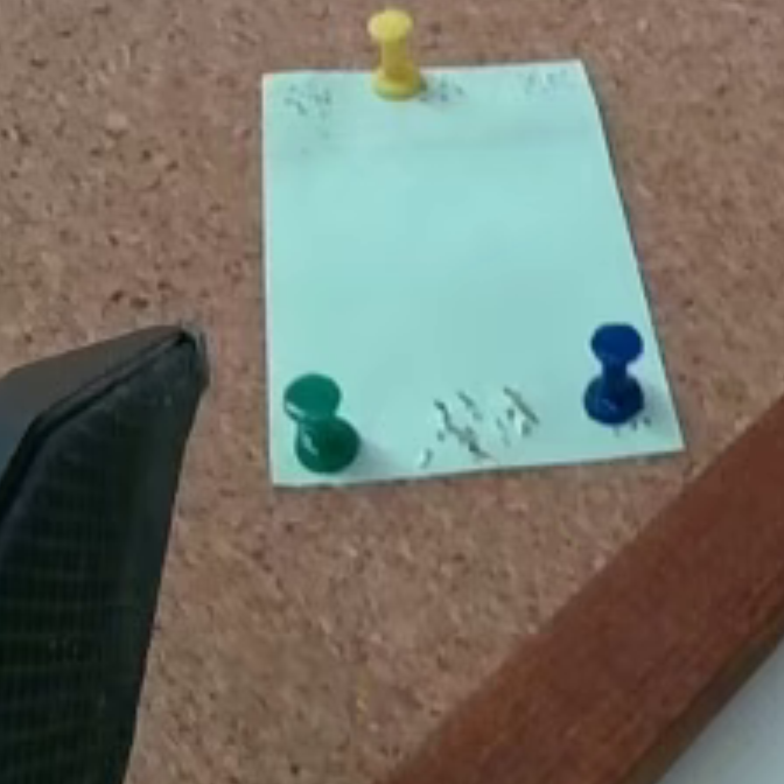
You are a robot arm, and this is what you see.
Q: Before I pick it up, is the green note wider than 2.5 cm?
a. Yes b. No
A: a
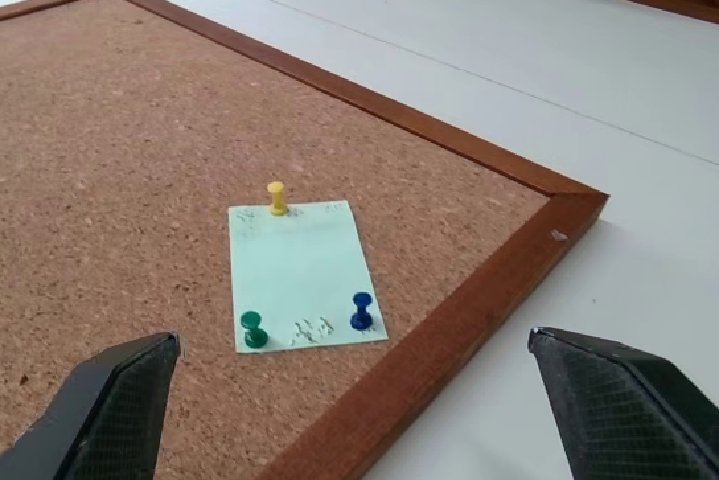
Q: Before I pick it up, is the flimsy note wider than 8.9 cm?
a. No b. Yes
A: a
